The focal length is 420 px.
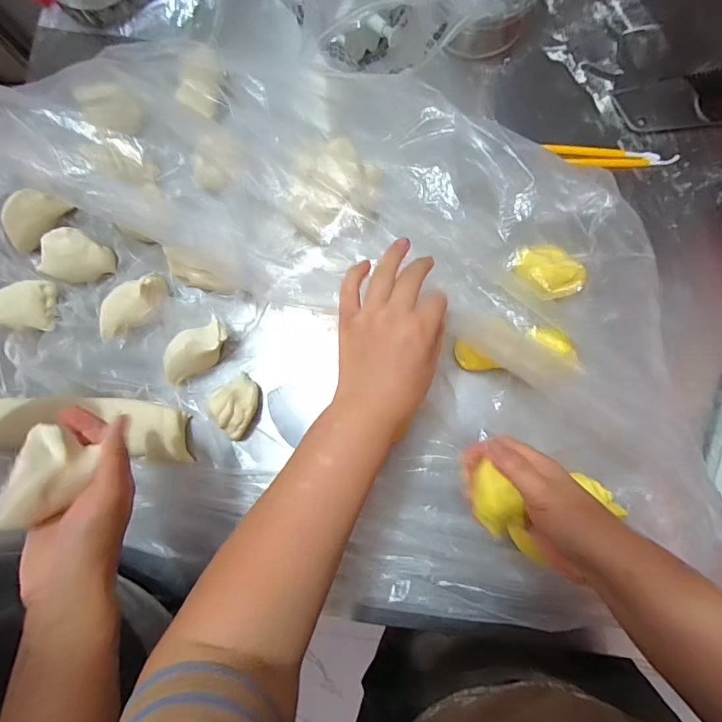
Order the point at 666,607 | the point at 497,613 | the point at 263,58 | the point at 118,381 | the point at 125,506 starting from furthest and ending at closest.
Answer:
the point at 263,58 > the point at 118,381 > the point at 497,613 > the point at 125,506 > the point at 666,607

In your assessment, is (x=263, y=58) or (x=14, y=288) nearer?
(x=14, y=288)

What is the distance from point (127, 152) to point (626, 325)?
18.48 inches

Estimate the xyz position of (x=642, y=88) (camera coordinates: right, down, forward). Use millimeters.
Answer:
(308, -298, 463)

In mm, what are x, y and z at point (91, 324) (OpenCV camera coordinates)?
(-299, -40, 469)

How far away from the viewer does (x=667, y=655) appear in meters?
0.262

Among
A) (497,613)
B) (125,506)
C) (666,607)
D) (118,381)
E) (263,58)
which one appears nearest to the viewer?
(666,607)

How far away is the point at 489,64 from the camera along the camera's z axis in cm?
49.1

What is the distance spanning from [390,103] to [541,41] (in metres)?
0.198

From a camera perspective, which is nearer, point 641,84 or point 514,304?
point 514,304

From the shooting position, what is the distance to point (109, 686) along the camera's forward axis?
27.0cm

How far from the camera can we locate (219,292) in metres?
0.457

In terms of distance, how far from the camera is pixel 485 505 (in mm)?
341

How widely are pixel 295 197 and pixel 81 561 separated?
347 mm

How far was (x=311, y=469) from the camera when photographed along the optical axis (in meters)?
0.302

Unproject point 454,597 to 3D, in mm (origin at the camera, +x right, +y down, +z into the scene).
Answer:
(91, 229, 410)

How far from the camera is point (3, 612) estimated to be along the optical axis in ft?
0.973

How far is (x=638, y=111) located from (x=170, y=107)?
1.667 feet

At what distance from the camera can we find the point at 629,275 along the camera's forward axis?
38.6 centimetres

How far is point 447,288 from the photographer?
0.417m

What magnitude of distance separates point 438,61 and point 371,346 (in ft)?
1.287

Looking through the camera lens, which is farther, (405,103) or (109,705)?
(405,103)

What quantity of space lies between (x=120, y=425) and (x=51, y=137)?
23.9 cm
